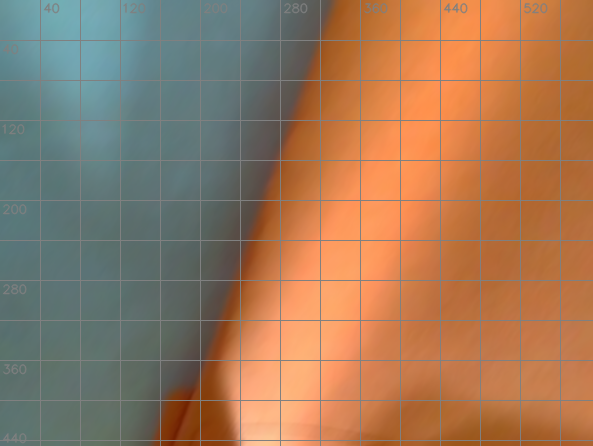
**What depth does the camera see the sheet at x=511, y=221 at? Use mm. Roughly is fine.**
97 mm

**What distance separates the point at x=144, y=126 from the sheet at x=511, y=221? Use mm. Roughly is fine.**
53 mm

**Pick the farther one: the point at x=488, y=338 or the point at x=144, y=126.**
the point at x=488, y=338

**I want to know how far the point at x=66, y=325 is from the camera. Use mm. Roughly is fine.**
77 mm

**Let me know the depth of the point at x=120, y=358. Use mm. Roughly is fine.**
80 mm

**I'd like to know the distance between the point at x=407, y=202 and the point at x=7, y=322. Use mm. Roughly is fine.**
52 mm

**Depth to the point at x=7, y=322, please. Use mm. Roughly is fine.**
74 mm

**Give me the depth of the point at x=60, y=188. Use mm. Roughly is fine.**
74 mm

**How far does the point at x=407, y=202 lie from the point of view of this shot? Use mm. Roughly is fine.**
90 mm

